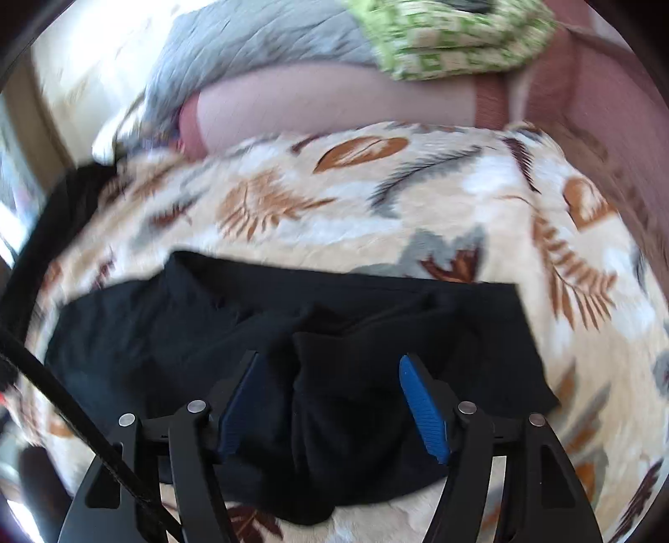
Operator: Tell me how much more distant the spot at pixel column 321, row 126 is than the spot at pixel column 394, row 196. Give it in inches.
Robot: 7.7 inches.
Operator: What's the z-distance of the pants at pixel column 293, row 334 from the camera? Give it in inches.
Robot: 5.8 inches.
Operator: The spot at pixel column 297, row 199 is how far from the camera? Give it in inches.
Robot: 11.4 inches.
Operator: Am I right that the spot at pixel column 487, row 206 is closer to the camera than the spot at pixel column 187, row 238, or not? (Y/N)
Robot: Y.
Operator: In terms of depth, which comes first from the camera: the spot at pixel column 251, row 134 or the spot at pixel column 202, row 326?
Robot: The spot at pixel column 202, row 326.
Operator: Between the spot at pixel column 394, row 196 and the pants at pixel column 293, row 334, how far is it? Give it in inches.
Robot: 7.8 inches.
